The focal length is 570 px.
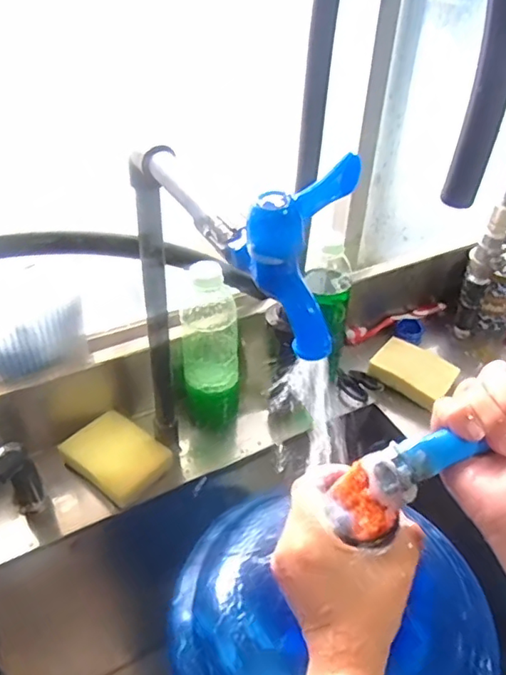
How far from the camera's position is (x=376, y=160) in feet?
2.529

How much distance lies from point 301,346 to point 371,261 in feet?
2.001

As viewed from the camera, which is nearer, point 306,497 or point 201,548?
point 306,497

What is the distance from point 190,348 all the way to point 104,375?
0.109 m

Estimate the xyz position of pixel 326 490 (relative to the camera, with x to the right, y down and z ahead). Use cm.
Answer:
(4.7, 9.9, 36.8)

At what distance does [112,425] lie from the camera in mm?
645

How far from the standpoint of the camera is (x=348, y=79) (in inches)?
26.82

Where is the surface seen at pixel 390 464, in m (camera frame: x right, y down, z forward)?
(0.083, 0.076, 0.340)

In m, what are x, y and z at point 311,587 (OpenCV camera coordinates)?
(0.036, 0.152, 0.346)

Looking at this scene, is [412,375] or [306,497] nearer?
[306,497]

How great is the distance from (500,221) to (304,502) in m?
0.507

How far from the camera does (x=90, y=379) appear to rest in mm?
641

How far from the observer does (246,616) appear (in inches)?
16.17

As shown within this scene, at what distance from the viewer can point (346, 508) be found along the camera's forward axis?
0.359m

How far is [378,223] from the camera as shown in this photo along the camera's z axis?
83.9cm

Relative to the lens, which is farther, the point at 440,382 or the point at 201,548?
the point at 440,382

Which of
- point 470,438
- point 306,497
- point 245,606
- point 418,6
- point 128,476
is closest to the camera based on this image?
point 470,438

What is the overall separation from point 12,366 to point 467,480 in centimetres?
46.5

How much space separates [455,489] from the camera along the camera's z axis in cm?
33.8

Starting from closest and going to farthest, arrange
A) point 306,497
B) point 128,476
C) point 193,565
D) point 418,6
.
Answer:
point 306,497 < point 193,565 < point 128,476 < point 418,6

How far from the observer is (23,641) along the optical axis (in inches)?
35.86

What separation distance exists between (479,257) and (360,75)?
27.3 cm

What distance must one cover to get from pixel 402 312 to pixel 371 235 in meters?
0.124
